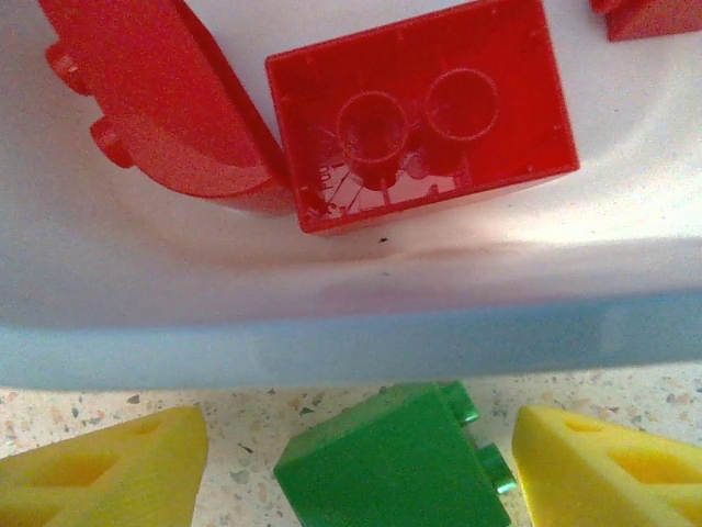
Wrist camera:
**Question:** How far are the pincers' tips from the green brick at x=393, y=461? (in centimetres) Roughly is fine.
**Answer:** 1

